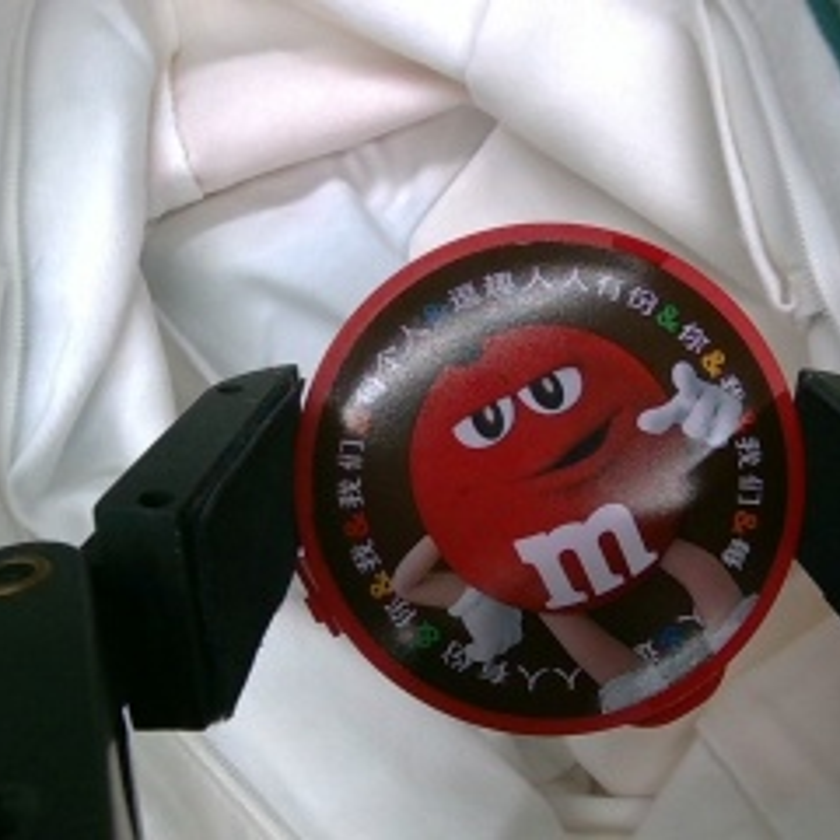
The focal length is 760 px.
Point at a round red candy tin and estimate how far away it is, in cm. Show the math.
Location: (551, 495)
Opposite edges: (551, 225), (551, 733)
Size in the image = 733 - 225 = 508 px
True size ≈ 5.7 cm
Distance = focal length × true size / size in the image = 760 × 5.7 / 508 = 8.5 cm
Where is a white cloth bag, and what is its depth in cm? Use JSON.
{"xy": [190, 162], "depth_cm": 22.4}
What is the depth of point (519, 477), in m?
0.085
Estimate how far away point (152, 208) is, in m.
0.226
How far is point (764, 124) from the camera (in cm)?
18.5
